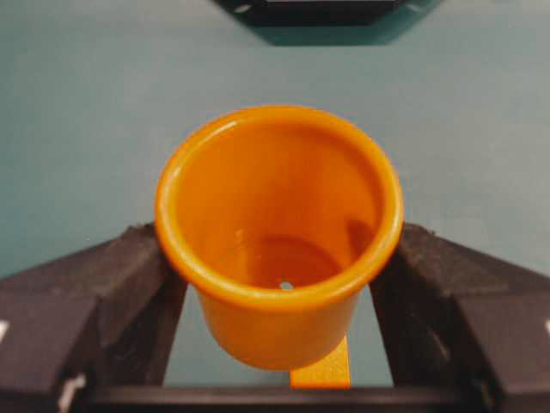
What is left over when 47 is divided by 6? The remainder is 5.
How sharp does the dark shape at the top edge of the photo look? Blurry and out of focus
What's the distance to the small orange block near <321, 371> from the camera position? 20.7 centimetres.
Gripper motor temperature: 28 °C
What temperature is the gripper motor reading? The gripper motor is reading 28 °C.
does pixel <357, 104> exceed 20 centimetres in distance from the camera Yep.
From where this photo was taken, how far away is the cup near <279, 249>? 16.4 centimetres.
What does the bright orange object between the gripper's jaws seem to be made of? It seems to be made of plastic.
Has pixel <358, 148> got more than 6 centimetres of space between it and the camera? Yep.
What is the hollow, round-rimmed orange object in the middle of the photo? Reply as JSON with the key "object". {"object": "cup"}
